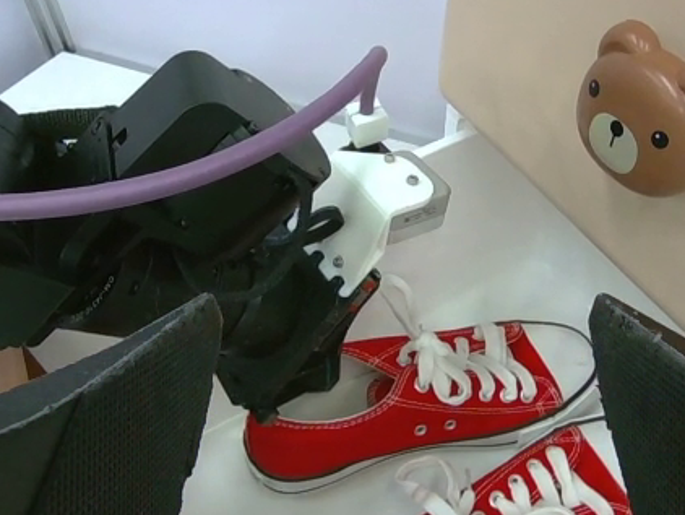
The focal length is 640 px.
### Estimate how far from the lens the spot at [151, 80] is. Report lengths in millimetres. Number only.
227

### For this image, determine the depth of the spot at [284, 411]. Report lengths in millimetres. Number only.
401

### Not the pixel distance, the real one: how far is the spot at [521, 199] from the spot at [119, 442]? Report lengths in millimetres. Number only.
402

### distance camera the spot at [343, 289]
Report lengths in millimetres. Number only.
317

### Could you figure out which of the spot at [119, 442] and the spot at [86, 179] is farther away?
spot at [86, 179]

